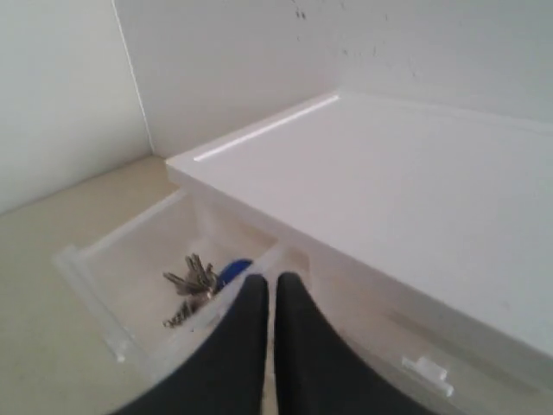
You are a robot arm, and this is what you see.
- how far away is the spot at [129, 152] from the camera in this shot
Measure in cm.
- 99.7 centimetres.
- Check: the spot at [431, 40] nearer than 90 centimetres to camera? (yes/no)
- Yes.
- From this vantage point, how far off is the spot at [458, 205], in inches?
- 11.3 inches.
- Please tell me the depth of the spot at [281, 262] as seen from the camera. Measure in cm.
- 29.2 centimetres.
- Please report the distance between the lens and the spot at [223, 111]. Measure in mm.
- 730 millimetres.
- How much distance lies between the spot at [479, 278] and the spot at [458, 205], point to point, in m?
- 0.074 metres.
